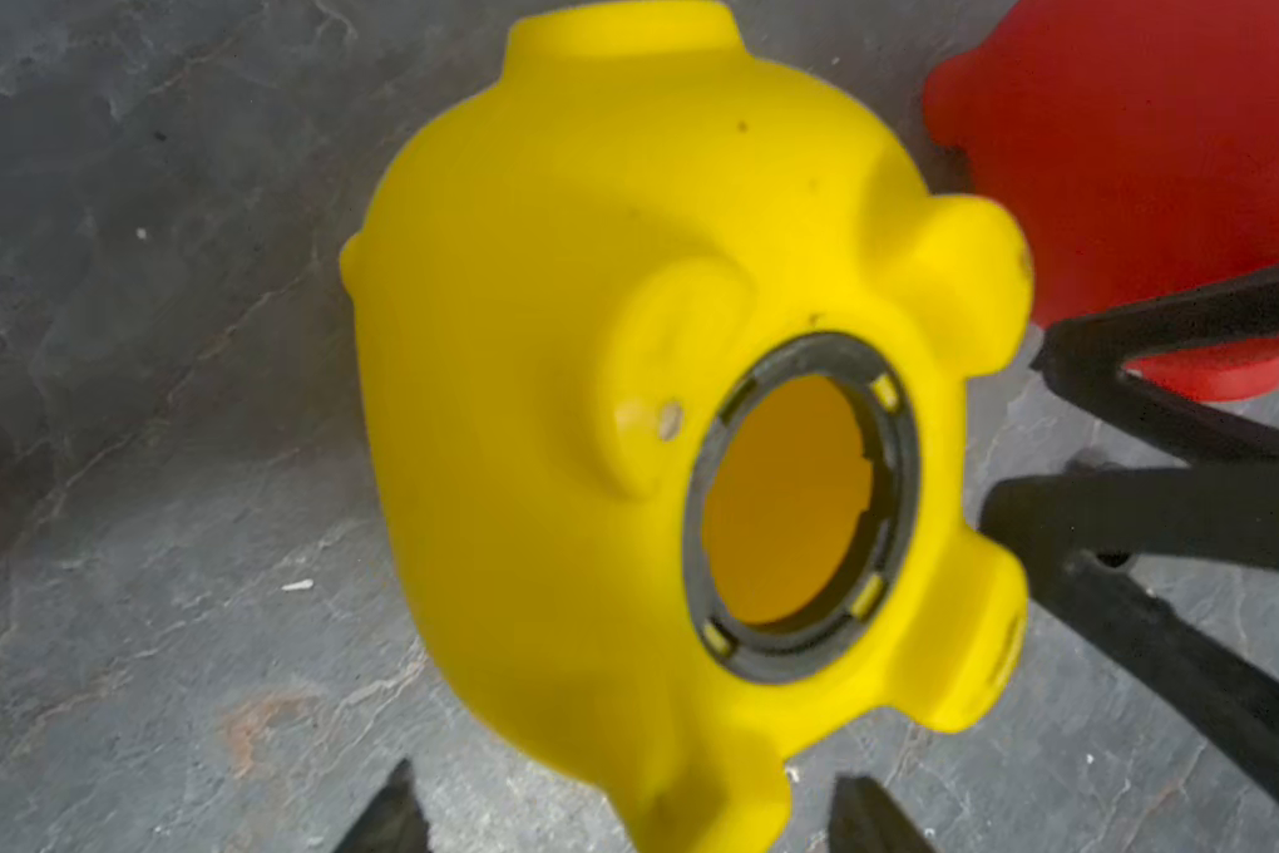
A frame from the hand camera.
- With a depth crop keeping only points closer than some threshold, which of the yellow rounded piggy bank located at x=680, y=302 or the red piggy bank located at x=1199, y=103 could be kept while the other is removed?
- the yellow rounded piggy bank
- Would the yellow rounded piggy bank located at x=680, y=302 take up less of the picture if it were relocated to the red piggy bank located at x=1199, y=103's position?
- yes
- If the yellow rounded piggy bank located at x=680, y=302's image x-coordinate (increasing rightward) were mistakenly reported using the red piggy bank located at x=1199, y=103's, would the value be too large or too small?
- too large
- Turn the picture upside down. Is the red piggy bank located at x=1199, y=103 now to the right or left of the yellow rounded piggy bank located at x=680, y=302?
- left
